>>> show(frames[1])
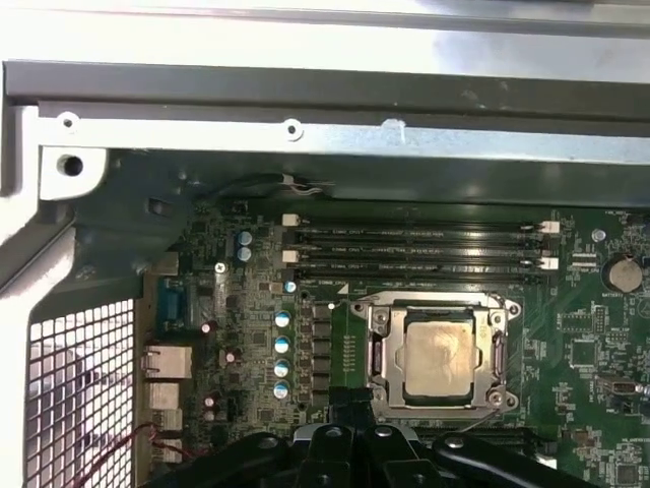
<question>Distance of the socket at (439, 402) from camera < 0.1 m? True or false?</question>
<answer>false</answer>
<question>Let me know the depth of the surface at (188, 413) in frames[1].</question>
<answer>I'd say 0.234 m.</answer>
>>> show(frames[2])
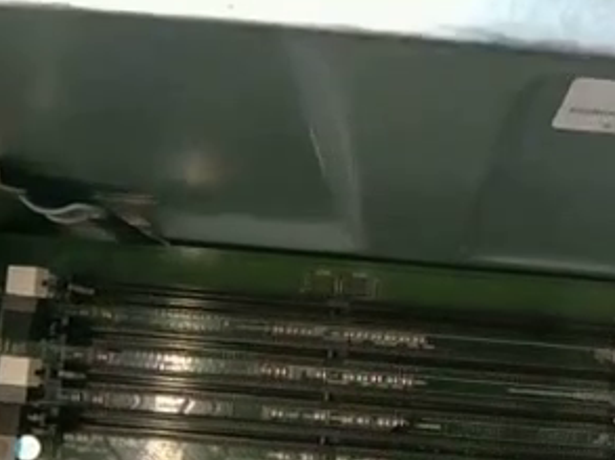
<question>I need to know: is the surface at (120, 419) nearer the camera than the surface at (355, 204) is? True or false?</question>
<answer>false</answer>
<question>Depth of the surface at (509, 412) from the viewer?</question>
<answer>About 0.192 m.</answer>
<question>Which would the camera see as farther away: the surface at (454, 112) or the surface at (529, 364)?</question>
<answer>The surface at (529, 364) is the more distant one.</answer>
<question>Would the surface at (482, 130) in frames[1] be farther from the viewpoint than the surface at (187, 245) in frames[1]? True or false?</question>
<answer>false</answer>
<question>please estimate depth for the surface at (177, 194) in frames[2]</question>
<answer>0.183 m or so.</answer>
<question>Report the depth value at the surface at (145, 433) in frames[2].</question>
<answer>It's about 0.201 m away.</answer>
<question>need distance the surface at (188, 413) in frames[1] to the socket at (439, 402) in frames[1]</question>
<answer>Estimated: 0.147 m.</answer>
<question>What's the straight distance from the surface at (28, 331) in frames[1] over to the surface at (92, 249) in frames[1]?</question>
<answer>Around 0.028 m, point to point.</answer>
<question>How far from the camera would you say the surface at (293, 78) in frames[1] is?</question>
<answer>Around 0.089 m.</answer>
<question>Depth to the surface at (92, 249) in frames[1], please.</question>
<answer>It's roughly 0.120 m from the lens.</answer>
